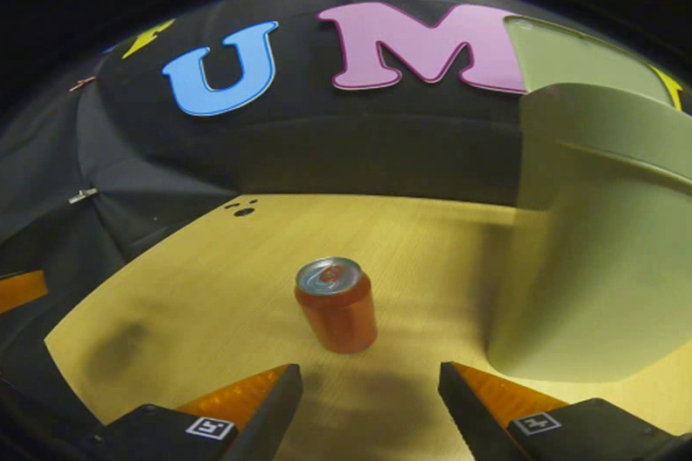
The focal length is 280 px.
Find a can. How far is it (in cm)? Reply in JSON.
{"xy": [336, 303], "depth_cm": 21.8}
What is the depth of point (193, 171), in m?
0.728
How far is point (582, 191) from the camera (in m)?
0.097
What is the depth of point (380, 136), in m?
0.515
